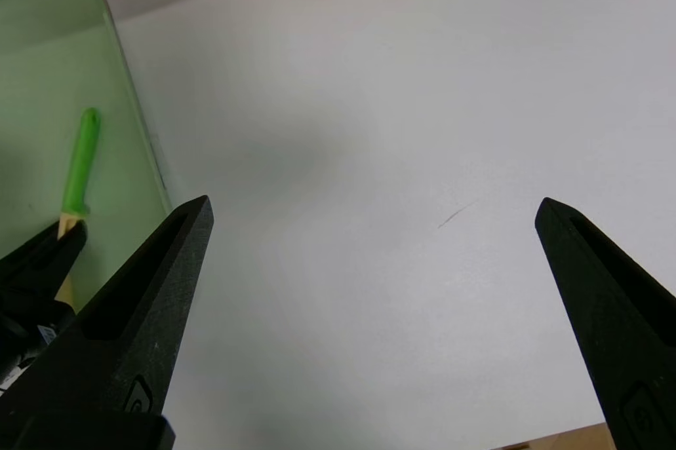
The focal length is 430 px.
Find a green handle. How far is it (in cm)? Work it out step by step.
Location: (88, 127)
Edges: (73, 214), (90, 108)
Size in the image = √((90 - 73)² + (214 - 108)²) = 107 px
Actual size ≈ 8.1 cm
Depth = focal length × actual size / size in the image = 430 × 8.1 / 107 = 32.6 cm
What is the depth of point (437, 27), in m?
0.30
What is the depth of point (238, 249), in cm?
32.5
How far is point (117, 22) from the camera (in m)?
0.31
